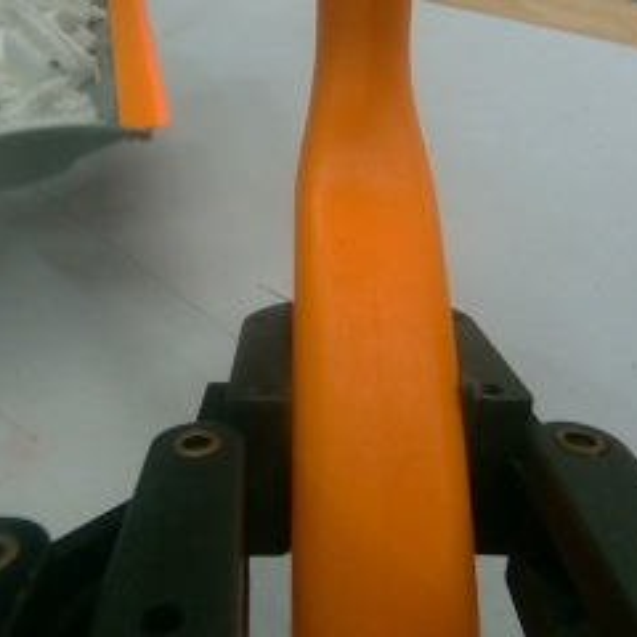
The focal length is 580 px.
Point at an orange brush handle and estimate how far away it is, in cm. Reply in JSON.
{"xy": [383, 548], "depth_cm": 7.1}
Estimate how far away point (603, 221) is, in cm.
25.9
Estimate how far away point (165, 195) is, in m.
0.320
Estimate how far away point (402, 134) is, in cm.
9.7
